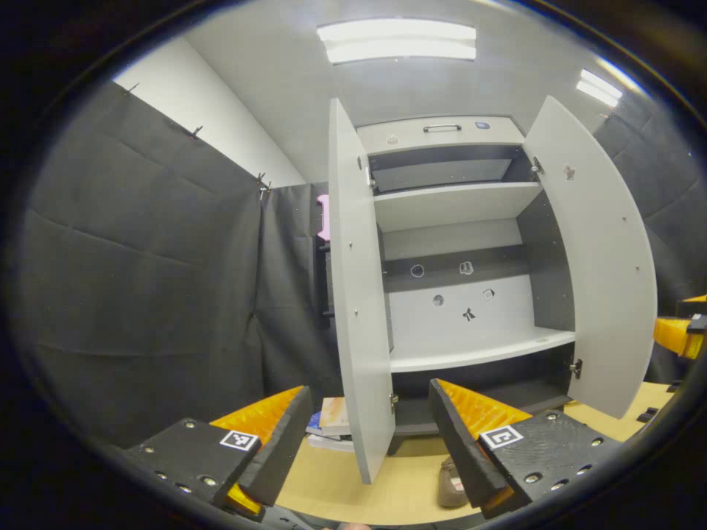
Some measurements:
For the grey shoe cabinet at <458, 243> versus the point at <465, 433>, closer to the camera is the point at <465, 433>.
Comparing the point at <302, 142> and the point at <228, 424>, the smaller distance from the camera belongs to the point at <228, 424>.
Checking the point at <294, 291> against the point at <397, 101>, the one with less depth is the point at <294, 291>.
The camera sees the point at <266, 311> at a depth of 1137 mm.
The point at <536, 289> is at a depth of 598 mm.
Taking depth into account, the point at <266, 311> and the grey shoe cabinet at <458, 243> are 969 mm apart.
